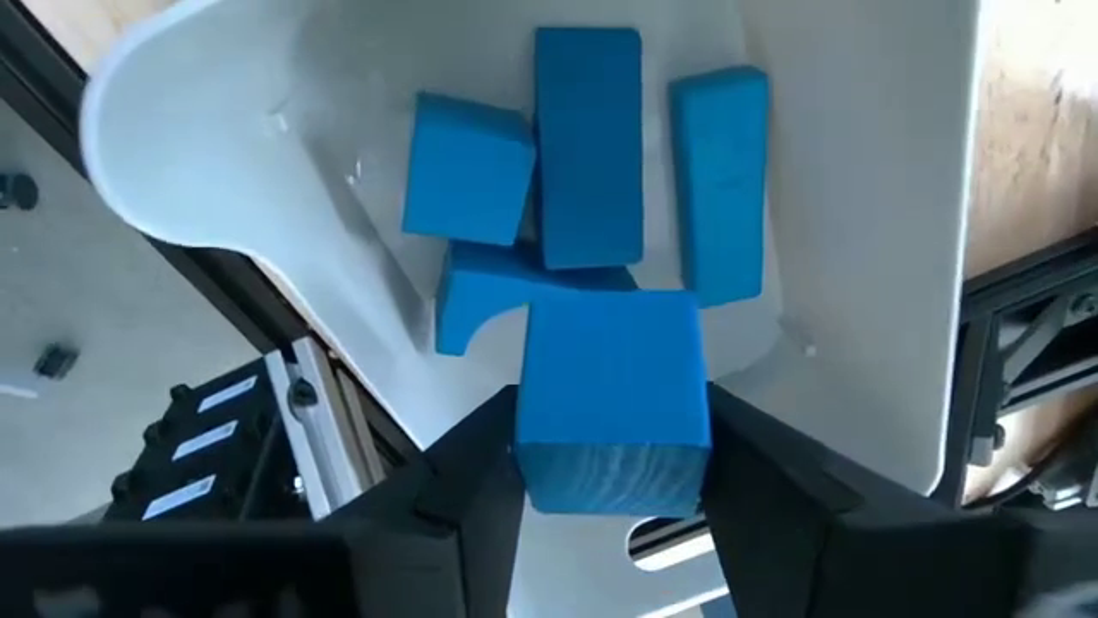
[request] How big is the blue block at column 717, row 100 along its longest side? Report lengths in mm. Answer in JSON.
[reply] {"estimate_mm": 73}
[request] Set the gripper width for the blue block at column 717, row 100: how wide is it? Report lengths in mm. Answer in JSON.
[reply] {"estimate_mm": 26}
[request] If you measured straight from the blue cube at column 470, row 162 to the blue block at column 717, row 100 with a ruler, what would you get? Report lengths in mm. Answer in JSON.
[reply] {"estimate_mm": 71}
